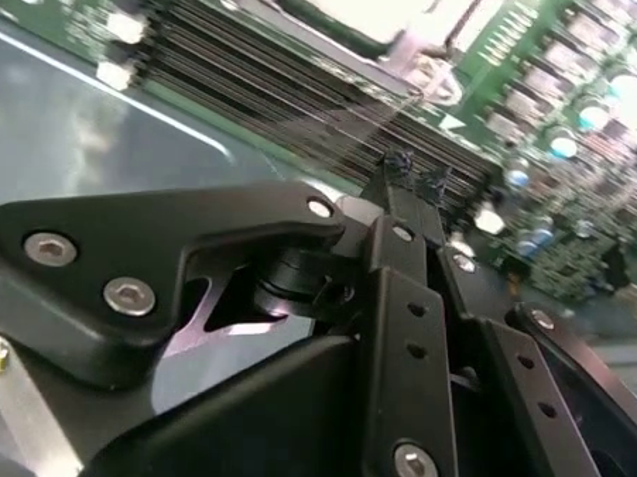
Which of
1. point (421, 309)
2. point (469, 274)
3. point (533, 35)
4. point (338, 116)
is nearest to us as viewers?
point (421, 309)

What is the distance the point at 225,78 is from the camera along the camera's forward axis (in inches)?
8.25

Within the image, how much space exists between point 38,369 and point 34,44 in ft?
0.602

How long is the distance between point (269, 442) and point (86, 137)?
165 millimetres

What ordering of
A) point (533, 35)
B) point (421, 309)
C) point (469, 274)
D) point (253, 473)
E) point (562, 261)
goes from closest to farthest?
point (253, 473) < point (421, 309) < point (469, 274) < point (533, 35) < point (562, 261)

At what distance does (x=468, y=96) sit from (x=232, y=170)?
93 millimetres

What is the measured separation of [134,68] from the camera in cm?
20.3

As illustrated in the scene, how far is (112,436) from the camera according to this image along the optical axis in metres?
0.068

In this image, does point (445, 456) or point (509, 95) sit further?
point (509, 95)

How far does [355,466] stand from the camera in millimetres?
62

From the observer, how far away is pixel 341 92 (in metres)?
0.205

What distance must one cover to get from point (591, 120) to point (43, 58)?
20.0 centimetres

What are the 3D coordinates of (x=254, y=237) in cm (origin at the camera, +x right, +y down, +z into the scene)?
(-1.1, 0.0, 9.8)

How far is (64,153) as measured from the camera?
0.193 meters

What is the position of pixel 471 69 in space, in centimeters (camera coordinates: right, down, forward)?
(5.3, -5.8, 18.9)

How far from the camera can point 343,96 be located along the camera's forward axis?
0.205 metres

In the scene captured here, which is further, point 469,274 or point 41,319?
point 469,274

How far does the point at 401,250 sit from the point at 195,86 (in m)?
0.133

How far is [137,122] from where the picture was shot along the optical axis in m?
0.215

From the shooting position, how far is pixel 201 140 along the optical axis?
0.224 m

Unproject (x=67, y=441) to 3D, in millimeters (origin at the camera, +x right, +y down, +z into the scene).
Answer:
(-28, 23, 65)

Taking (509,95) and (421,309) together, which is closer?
(421,309)
